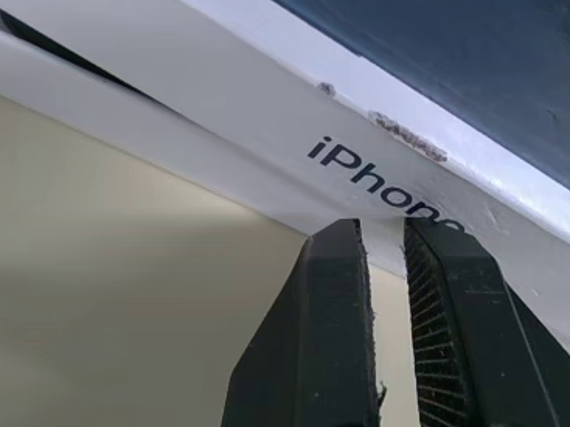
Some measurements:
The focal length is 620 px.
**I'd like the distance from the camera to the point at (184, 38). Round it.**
approximately 3 inches

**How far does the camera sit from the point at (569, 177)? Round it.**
approximately 4 inches

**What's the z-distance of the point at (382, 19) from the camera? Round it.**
approximately 4 inches

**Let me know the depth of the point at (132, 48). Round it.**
approximately 4 inches

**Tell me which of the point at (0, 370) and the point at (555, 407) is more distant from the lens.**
the point at (0, 370)

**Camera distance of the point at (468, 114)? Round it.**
approximately 4 inches

